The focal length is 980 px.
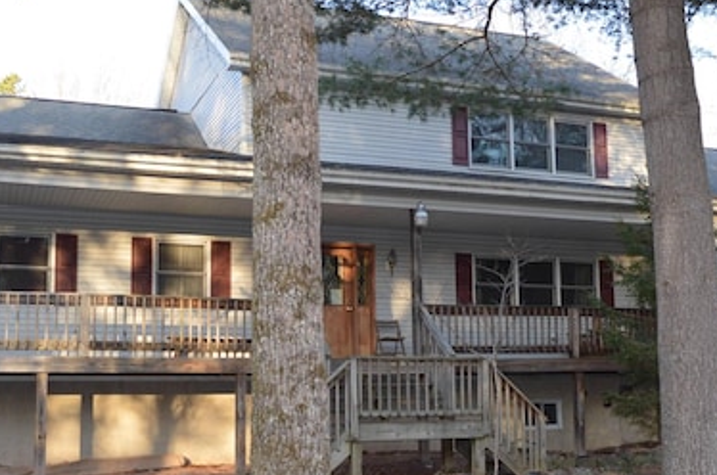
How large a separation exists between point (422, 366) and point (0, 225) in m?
6.48

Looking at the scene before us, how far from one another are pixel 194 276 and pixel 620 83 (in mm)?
9922

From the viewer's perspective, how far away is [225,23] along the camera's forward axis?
18.1 metres

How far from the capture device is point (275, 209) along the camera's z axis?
208 inches

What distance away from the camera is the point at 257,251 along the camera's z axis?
528cm

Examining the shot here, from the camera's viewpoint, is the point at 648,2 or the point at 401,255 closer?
the point at 648,2

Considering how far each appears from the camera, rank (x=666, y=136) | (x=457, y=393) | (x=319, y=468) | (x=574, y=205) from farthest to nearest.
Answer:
(x=574, y=205) > (x=457, y=393) > (x=666, y=136) > (x=319, y=468)

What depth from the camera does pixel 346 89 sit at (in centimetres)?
1134

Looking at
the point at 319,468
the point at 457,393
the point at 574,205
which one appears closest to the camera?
the point at 319,468

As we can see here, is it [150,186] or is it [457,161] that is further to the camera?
[457,161]

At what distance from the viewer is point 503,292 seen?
16325mm

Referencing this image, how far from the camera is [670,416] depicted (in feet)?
24.3

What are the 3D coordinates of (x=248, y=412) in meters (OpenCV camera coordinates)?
(-1.77, 2.81, 15.62)

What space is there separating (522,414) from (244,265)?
527cm

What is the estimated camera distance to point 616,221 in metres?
15.3

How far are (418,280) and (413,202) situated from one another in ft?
3.96

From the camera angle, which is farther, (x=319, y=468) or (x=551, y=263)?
(x=551, y=263)

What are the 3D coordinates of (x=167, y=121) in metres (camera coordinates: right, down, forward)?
(-3.52, -2.13, 18.30)

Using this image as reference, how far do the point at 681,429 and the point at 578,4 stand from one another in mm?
5550

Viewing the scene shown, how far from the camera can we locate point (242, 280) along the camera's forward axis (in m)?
15.6

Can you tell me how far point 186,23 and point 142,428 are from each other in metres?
8.69

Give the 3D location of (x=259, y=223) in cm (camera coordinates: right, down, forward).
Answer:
(-53, -8, 530)

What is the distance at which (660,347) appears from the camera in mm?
7681
